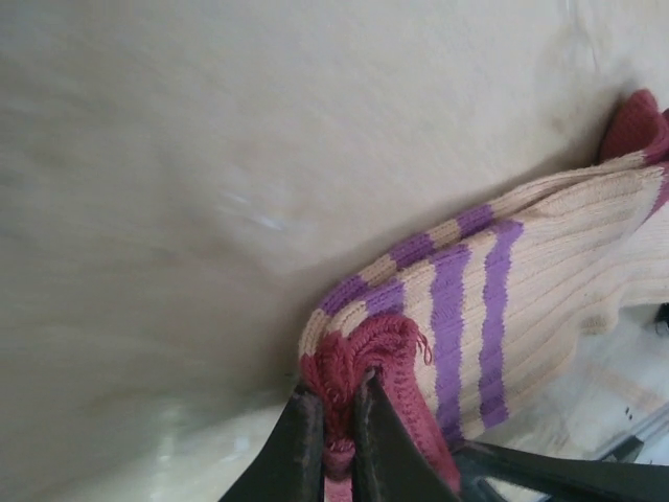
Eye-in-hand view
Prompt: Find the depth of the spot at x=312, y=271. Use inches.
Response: Looks like 3.5 in.

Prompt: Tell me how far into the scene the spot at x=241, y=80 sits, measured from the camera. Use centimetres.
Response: It's about 6.6 cm away.

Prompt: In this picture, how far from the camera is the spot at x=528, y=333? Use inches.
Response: Approximately 5.6 in.

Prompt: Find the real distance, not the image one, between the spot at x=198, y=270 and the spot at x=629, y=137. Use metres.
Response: About 0.146 m apart.

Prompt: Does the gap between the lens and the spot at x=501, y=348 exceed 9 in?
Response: no

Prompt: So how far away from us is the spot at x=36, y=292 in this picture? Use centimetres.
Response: Depth: 6.0 cm.

